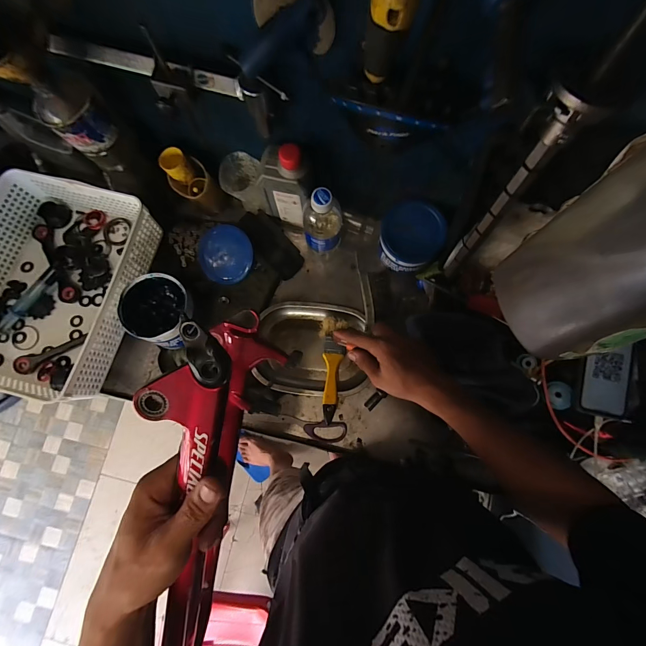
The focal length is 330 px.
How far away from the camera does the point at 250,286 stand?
59.9 cm

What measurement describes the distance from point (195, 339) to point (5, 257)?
0.575 metres

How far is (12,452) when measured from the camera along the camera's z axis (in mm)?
1418

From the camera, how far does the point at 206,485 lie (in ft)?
0.775

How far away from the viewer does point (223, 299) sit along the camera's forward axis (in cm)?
59.1

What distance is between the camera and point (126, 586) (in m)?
0.235

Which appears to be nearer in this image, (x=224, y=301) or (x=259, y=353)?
(x=259, y=353)

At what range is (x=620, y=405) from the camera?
0.448 meters

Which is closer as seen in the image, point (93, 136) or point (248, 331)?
point (248, 331)

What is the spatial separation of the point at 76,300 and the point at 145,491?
0.456 m

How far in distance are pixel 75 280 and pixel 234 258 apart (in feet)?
0.894

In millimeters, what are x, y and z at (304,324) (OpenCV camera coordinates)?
(-32, 3, 596)

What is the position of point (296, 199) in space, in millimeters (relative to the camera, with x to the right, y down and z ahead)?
(-40, -192, 517)

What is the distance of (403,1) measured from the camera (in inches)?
7.37

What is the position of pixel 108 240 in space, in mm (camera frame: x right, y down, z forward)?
(-382, -146, 605)

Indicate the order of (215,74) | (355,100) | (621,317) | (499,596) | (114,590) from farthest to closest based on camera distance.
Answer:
(215,74), (355,100), (114,590), (499,596), (621,317)

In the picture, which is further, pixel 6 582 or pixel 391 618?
pixel 6 582

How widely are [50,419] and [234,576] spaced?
3.258 feet

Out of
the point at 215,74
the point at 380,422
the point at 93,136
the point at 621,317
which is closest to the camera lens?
the point at 621,317

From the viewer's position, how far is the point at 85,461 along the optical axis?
1385mm

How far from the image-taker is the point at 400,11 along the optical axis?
19.1 cm

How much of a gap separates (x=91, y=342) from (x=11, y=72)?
31.4cm

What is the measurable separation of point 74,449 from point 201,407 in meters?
1.552
